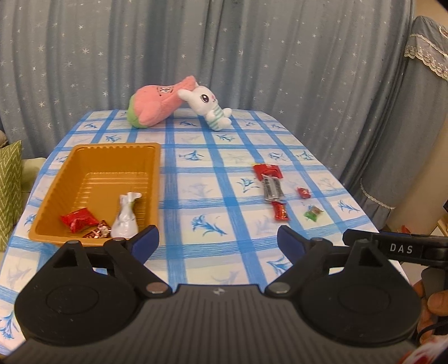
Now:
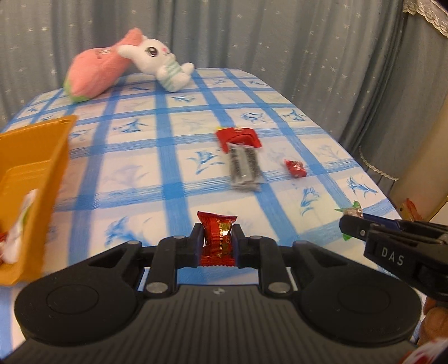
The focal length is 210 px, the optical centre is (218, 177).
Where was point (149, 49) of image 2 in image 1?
[202, 96]
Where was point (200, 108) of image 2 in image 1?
[239, 147]
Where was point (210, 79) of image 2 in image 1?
[242, 121]
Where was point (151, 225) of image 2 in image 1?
[220, 220]
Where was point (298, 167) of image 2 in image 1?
[305, 192]
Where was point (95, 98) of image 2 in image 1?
[153, 127]
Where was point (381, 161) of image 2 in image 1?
[378, 192]
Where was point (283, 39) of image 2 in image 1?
[299, 87]
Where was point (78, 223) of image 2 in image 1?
[169, 217]
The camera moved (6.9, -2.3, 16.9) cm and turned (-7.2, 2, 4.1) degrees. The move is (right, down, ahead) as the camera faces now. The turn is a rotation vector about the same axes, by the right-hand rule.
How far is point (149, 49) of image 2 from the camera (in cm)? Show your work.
Same point in image 1: (202, 96)
Lens distortion: too large to triangulate
Estimated depth: about 38.8 cm
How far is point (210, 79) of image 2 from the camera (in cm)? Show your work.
Same point in image 1: (242, 121)
Lens distortion: too large to triangulate
Estimated depth: about 57.6 cm
